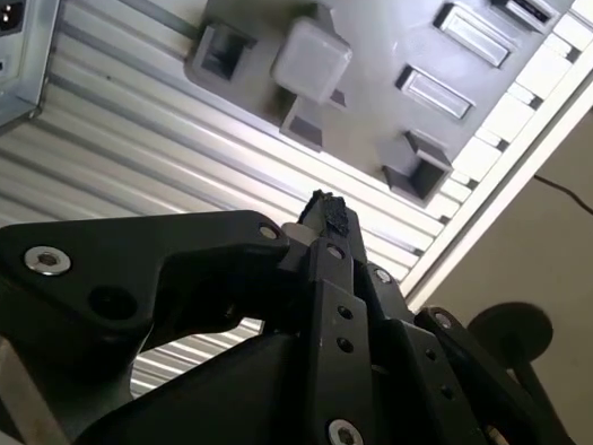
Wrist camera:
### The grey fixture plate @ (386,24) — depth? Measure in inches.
About 12.1 in.

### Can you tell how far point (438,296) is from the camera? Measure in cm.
About 144.4 cm.

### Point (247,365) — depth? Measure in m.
About 0.076 m.

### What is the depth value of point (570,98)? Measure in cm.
About 33.9 cm.

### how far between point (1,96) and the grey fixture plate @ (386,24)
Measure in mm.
About 270 mm.

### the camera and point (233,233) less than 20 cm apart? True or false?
True.

